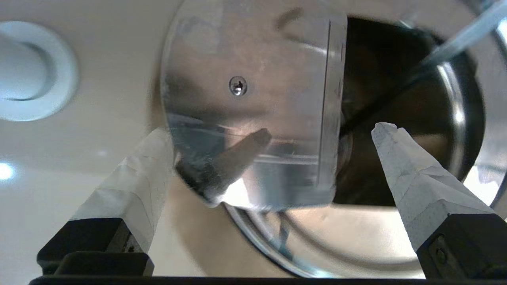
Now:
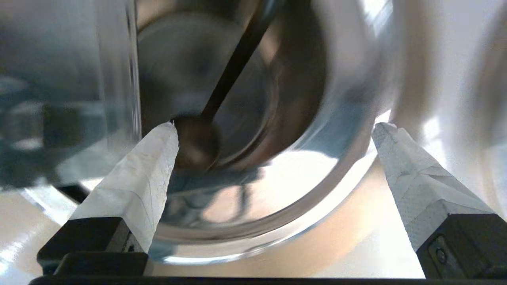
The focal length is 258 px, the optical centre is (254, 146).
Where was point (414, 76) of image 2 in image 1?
out of view
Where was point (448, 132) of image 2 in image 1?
out of view
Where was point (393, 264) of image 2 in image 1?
out of view
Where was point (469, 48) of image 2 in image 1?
out of view
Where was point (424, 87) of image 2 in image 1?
out of view
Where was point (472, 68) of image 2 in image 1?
out of view
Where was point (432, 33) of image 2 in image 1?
out of view
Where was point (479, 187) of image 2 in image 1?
out of view
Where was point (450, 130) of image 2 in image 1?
out of view
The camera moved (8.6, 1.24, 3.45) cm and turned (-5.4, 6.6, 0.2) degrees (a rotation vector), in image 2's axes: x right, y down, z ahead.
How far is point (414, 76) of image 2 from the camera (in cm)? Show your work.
Match in image 1: out of view, so can't triangulate
Depth by eye ~ 19.7 cm
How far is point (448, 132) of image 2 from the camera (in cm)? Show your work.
Match in image 1: out of view, so can't triangulate
Depth by eye ~ 21.0 cm
